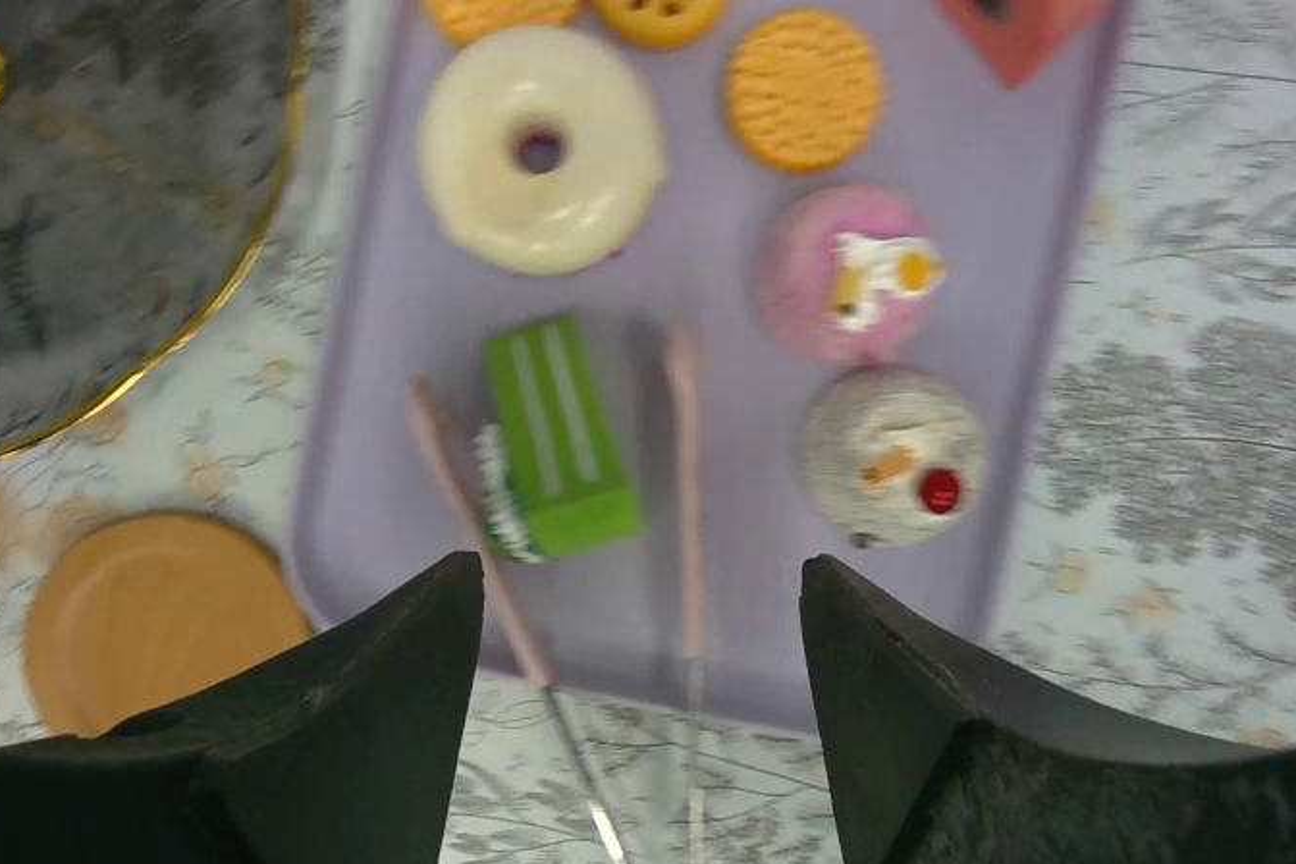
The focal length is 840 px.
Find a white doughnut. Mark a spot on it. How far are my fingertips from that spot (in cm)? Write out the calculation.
Where the fingertips would meet: at (639, 575), depth ≈ 14.9 cm
White doughnut: at (537, 78), depth ≈ 22.9 cm
Forward = object depth − fingertip depth = 22.9 − 14.9 = 8.0 cm
Right of the fingertips ≈ -2.9 cm
Down from the fingertips ≈ -12.7 cm
Straight-line distance = √(forward² + right² + down²) = √(8.0² + (-2.9)² + (-12.7)²) = 15.3 cm
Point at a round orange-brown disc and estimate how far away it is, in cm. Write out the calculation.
Pixel: (162, 612)
Edges: (26, 664), (273, 555)
Span in the image = √((273 − 26)² + (664 − 555)²) = 270 px
Real span ≈ 8.5 cm
Distance = focal length × real span ÷ span in the image = 840 × 8.5 ÷ 270 = 26.4 cm
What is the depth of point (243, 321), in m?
0.262
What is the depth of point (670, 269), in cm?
26.3
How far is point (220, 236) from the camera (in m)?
0.260
